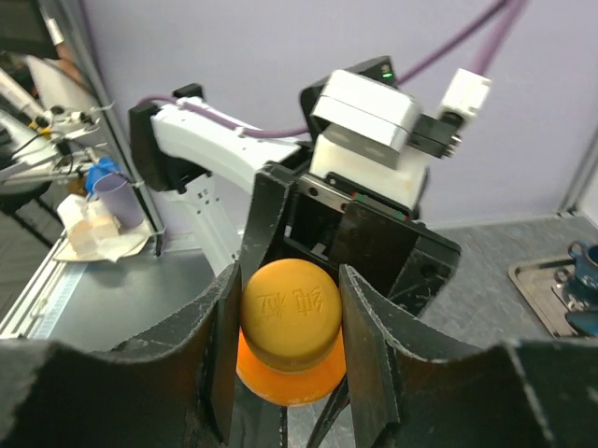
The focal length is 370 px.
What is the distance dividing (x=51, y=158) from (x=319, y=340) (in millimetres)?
556

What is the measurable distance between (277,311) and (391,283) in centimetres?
8.2

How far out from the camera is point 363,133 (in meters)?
0.15

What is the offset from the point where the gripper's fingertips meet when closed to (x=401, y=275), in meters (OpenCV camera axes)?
(0.052, 0.004, 0.027)

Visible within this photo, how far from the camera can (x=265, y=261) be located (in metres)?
0.21

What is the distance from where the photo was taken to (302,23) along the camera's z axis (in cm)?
63.4

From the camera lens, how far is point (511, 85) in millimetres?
720

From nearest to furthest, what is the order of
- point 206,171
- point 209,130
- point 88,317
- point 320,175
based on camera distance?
point 320,175
point 209,130
point 206,171
point 88,317

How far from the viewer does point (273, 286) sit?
0.14 meters

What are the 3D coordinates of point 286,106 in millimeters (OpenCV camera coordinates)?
(-22, -235, 728)

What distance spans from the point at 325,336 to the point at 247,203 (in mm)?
762

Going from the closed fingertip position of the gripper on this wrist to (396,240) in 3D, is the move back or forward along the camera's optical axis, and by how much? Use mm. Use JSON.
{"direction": "forward", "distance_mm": 33}

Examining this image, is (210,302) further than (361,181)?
No

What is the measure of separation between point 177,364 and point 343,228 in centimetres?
14.1

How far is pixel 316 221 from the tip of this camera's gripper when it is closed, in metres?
0.07

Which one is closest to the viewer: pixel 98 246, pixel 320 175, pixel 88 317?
pixel 320 175

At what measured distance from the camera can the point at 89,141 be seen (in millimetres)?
722

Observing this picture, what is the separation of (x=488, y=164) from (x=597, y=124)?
0.753 feet

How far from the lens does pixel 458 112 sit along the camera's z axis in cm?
15.0

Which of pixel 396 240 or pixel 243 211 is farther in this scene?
pixel 243 211

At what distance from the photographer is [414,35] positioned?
654 mm

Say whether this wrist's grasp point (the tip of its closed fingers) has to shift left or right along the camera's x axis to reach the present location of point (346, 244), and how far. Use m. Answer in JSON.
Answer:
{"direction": "right", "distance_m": 0.028}

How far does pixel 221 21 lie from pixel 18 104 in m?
0.88

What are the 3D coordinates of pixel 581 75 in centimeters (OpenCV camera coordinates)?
(55.9, -29.5, 71.2)

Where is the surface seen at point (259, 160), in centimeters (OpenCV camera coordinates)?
(-3.5, -5.9, 33.6)

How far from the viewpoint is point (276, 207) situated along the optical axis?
0.19m
